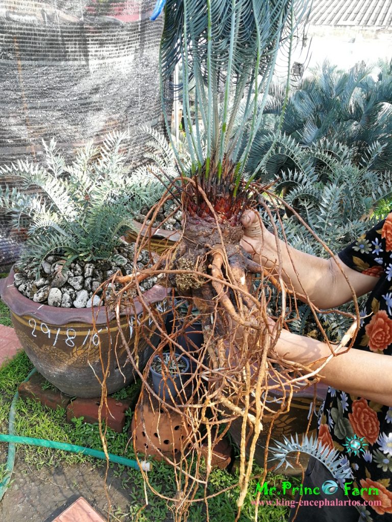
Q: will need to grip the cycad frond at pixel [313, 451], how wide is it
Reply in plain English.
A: To grasp the cycad frond at pixel [313, 451], the gripper must open about 10.5 cm.
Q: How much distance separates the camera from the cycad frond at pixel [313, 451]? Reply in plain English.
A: The camera is separated from the cycad frond at pixel [313, 451] by 153.0 cm.
